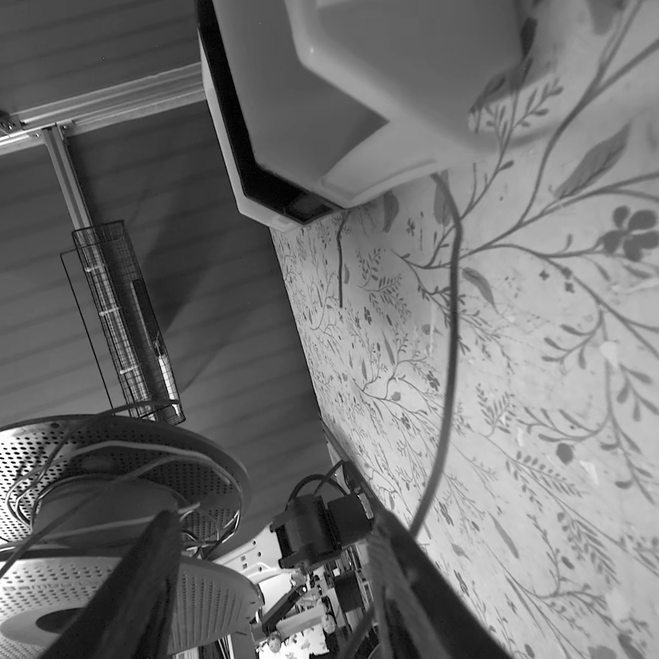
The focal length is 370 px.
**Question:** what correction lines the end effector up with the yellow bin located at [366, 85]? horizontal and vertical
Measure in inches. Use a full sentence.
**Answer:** Getting the TCP in line with the yellow bin located at [366, 85] takes 1.1 inches to the right and 3.8 inches up.

